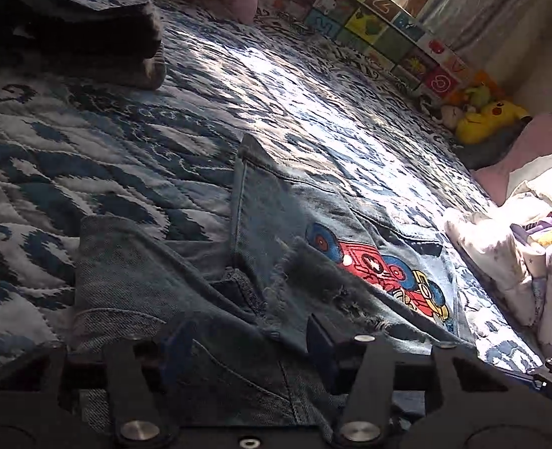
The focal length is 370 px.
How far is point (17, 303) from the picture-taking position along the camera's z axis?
0.165 m

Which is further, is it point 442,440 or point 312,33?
point 312,33

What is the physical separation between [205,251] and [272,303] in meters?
0.064

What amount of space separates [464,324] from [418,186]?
1.327ft

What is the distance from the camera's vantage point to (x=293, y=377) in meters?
0.222

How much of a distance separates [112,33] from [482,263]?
66.7 cm

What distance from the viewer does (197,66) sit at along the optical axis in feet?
1.926

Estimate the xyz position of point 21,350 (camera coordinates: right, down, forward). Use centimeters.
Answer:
(-12.8, 6.4, 14.9)

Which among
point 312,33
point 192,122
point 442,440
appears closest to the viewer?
point 442,440

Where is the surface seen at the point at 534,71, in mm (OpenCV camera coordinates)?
(1474, -866, 1609)

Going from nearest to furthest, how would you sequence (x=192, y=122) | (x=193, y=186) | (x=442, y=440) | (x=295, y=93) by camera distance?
(x=442, y=440), (x=193, y=186), (x=192, y=122), (x=295, y=93)

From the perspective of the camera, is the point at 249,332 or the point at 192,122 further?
the point at 192,122

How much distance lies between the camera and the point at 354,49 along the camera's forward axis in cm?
168.4

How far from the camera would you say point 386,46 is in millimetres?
1654

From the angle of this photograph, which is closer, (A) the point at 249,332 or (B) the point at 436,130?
(A) the point at 249,332

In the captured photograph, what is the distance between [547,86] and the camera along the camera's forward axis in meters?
1.499

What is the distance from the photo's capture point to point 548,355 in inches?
21.96

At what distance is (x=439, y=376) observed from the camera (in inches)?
3.04

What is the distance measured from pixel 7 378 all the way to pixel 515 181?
5.070 feet

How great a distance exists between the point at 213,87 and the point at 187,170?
26.1cm

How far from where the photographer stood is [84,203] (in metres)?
0.242

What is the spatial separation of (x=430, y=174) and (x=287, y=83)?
1.501 feet

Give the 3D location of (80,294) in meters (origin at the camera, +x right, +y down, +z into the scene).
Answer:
(-0.099, 0.036, 0.170)
